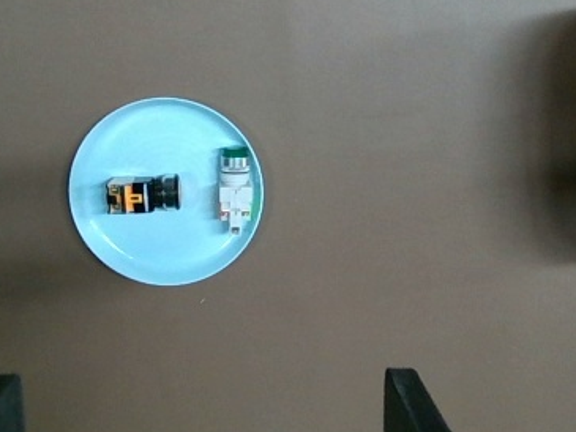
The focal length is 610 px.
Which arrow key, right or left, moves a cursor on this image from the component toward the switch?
Left.
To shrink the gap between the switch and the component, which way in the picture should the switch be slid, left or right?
Right.
